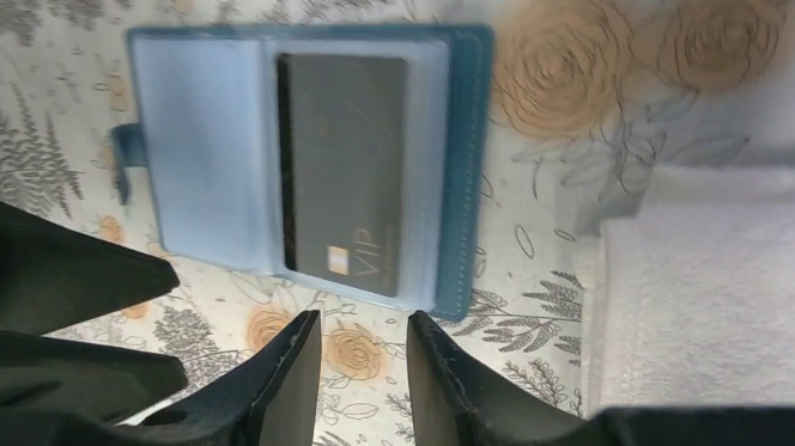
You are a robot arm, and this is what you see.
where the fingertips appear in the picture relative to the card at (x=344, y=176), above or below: below
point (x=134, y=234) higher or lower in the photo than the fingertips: higher
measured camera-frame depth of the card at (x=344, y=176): 19 cm
